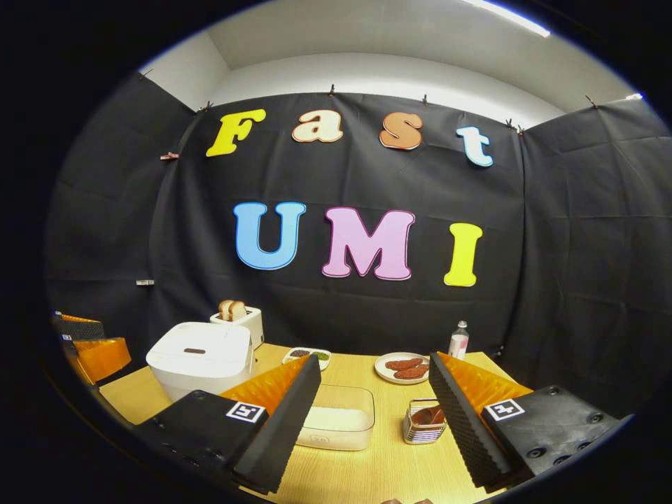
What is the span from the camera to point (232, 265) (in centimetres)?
90.7

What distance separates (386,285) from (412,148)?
2.357 ft

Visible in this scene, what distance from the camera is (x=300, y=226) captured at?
903 mm

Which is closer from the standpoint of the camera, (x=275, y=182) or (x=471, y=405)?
(x=471, y=405)

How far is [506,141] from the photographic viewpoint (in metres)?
0.893

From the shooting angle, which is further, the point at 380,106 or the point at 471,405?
the point at 380,106

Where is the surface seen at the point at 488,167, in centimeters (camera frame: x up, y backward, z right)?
(51.3, -89.2, 76.6)

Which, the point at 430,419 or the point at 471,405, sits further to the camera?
the point at 430,419

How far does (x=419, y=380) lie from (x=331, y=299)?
49.0cm

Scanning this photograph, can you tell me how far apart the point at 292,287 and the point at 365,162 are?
2.186ft

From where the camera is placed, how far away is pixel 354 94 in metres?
0.911

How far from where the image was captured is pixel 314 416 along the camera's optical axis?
15.53 inches

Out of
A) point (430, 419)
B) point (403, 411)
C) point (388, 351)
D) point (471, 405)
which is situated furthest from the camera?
point (388, 351)

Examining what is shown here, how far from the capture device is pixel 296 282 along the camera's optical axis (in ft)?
2.953

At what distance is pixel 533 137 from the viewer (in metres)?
0.779

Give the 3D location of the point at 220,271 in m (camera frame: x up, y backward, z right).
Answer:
(-0.090, -0.899, -0.516)

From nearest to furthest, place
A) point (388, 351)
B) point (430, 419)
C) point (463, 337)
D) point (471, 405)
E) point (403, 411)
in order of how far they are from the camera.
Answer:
point (471, 405) → point (430, 419) → point (403, 411) → point (463, 337) → point (388, 351)

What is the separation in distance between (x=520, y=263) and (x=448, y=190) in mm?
566

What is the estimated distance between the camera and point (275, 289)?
2.961 feet

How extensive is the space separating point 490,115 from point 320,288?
1.546 meters

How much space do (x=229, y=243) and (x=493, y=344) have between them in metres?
1.363

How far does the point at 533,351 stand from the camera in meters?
0.628

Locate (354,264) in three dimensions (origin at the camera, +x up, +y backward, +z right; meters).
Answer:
(-0.058, -0.893, 0.073)
